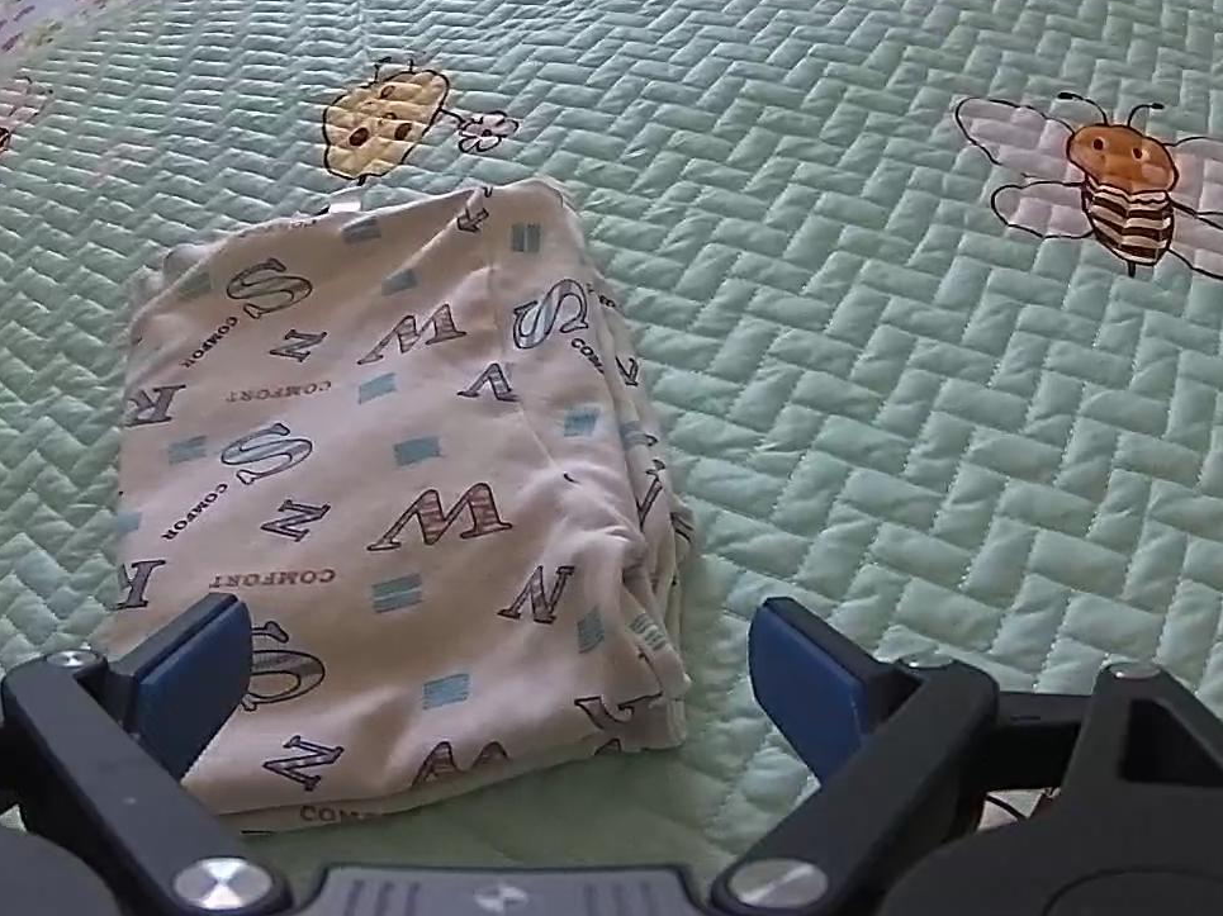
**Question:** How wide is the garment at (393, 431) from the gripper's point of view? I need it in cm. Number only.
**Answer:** 17.5

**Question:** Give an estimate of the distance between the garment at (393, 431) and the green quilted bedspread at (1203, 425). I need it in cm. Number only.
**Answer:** 25.7

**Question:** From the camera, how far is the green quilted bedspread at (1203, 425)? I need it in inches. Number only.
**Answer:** 9.3

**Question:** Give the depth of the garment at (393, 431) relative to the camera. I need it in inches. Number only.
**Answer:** 11.4

